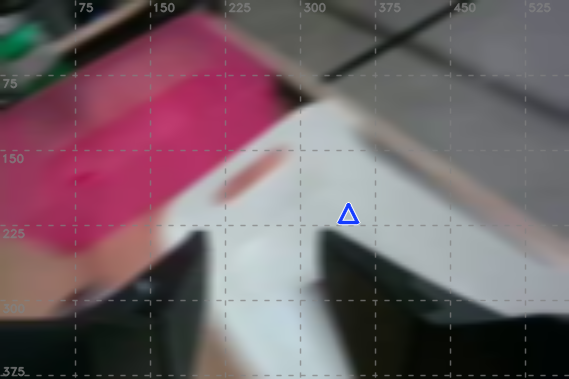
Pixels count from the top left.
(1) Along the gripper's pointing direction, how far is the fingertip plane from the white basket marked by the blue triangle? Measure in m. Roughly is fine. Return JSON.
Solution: {"result_m": 0.13}
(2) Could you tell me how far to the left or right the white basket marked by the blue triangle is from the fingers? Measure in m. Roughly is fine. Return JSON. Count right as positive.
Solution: {"right_m": 0.07}
